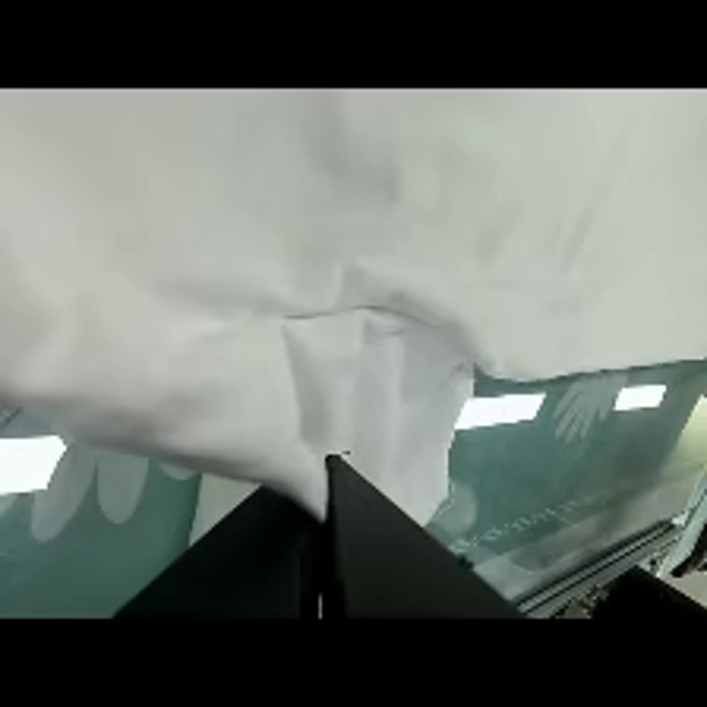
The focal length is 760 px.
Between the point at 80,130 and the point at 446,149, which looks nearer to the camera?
the point at 80,130

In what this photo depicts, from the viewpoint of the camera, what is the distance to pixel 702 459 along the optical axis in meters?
0.698

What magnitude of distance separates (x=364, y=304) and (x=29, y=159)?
0.370 feet

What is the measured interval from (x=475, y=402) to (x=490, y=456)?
0.156 feet

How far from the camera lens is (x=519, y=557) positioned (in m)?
0.446

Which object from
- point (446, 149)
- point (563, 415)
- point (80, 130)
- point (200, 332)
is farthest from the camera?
point (563, 415)

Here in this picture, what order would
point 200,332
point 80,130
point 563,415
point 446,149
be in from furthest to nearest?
point 563,415 → point 446,149 → point 200,332 → point 80,130

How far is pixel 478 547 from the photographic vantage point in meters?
0.391

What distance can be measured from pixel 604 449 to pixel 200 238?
36.9 centimetres

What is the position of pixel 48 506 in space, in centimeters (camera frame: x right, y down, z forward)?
(-6.6, 3.3, 17.9)

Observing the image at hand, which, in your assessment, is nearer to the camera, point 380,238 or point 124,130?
point 124,130

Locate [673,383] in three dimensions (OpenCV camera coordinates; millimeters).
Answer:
(237, 12, 521)

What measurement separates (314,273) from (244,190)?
1.43 inches

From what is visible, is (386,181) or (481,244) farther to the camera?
(481,244)

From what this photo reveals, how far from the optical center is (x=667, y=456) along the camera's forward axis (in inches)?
23.56

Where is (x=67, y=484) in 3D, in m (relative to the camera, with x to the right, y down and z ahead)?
(-0.062, 0.028, 0.180)

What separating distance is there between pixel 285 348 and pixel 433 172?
7.1 cm

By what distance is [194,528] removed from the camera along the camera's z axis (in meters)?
0.219

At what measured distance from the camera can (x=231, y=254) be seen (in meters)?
0.183

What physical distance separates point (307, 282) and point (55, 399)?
0.077 meters

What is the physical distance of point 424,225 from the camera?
0.236 metres

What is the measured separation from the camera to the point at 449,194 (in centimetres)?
23.9

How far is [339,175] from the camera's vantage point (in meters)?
0.201
